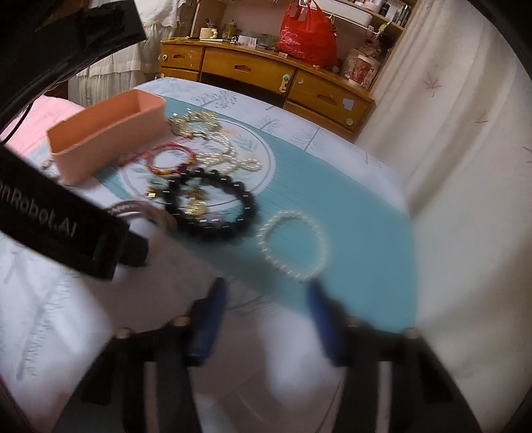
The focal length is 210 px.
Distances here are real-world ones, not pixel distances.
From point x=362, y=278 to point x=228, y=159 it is 20.3 centimeters.
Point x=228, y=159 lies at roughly 23.2 centimeters from the camera.
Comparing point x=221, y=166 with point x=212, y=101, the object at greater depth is point x=212, y=101.
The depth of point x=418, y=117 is 34.9 centimeters.
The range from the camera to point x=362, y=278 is 19.1 centimeters.
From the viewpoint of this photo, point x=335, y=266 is 19.1 centimeters away.
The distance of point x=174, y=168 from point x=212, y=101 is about 22.3 centimeters.
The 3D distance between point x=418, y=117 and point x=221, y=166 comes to 49.7 centimeters.
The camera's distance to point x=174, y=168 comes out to 20.8 centimeters.
